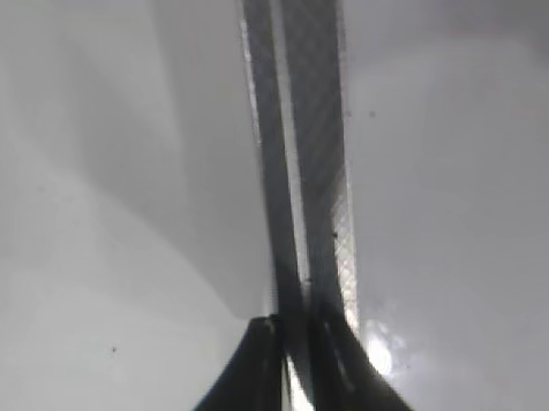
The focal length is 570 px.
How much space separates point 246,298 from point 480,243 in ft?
0.19

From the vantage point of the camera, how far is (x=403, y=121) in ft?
0.40

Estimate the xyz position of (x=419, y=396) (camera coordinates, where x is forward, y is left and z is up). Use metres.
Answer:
(0.149, -0.038, -0.051)

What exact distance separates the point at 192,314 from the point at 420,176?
0.06 m

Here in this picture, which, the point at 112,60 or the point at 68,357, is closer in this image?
the point at 112,60

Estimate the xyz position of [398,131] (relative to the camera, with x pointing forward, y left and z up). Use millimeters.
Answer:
(123, -27, 16)

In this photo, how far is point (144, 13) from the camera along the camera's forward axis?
0.11 metres

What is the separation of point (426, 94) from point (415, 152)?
0.042 ft

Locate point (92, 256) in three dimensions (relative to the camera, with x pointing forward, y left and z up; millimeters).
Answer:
(131, 42, -12)

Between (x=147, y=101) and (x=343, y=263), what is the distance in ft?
0.19

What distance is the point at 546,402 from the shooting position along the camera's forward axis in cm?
15.4

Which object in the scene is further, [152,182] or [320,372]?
[152,182]

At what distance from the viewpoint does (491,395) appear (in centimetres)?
15.2

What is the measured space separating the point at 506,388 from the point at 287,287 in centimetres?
6.9

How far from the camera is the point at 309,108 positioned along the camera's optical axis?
0.387ft

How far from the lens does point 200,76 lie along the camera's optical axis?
0.382ft

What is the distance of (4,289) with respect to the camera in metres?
0.13

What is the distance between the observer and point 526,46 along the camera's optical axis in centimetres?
11.6

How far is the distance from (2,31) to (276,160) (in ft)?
0.19

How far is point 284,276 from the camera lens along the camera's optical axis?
0.13 meters

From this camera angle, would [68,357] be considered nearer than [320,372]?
No
